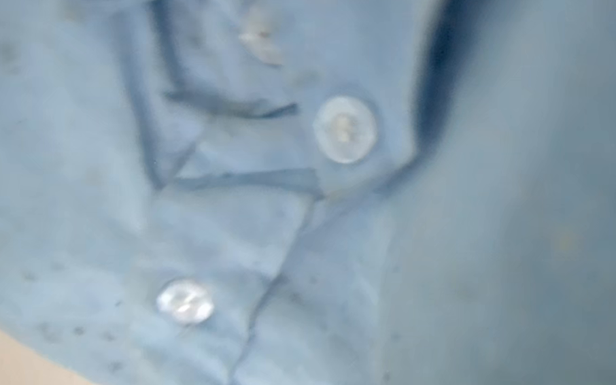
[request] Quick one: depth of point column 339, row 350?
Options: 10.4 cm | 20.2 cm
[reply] 10.4 cm
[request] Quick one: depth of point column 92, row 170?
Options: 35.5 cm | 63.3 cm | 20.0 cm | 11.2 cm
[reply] 11.2 cm
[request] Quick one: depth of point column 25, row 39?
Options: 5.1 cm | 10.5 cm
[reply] 10.5 cm
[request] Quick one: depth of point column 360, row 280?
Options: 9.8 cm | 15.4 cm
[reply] 9.8 cm
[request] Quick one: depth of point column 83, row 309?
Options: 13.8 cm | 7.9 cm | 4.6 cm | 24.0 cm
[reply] 13.8 cm
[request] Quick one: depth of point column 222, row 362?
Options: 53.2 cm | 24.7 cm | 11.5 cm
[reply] 11.5 cm
